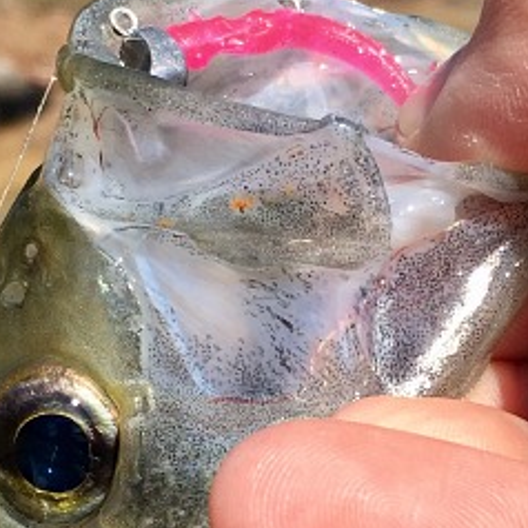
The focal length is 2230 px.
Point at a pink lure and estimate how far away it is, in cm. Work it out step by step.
Location: (291, 38)
Opposite edges: (169, 25), (400, 65)
Size in the image = √((400 − 169)² + (65 − 25)²) = 234 px
Physical size ≈ 1.9 cm
Depth = focal length × physical size / size in the image = 2230 × 1.9 / 234 = 18.1 cm
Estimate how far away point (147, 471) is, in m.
0.16
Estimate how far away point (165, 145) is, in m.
0.17
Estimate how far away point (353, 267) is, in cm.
16.8
